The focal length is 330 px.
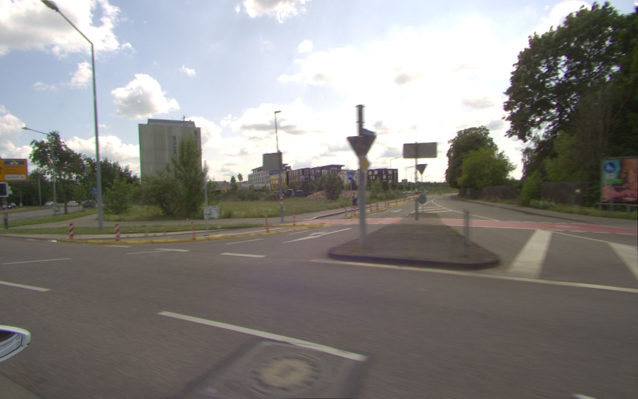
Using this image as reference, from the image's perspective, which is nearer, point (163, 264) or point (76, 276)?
point (76, 276)

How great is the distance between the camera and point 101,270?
24.0 feet

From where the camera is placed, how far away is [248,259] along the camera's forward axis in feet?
27.4

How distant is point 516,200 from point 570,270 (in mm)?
28416

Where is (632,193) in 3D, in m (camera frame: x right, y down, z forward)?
(19.05, -0.73, 19.86)

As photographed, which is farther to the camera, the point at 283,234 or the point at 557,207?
the point at 557,207

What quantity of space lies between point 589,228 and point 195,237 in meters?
16.7

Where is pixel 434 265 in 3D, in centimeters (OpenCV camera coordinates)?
(243, 121, 690)

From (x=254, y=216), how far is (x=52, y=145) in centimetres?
3677

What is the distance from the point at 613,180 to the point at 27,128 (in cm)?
5628

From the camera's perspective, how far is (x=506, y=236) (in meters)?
11.8

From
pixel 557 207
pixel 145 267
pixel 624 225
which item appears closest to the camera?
pixel 145 267

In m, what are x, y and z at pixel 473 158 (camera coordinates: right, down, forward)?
(25.75, -7.61, 54.57)

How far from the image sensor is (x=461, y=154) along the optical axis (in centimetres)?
6192

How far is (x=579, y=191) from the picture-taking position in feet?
71.7

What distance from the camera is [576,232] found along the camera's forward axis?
12782 millimetres

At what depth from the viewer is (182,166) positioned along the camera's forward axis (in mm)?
26160

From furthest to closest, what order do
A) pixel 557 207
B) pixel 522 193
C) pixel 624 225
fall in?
pixel 522 193 → pixel 557 207 → pixel 624 225

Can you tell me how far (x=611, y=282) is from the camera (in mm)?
5666

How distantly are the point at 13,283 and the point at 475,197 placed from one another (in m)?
59.4

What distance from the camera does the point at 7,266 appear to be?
25.9 ft

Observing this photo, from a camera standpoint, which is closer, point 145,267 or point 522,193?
point 145,267

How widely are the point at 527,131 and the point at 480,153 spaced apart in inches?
685
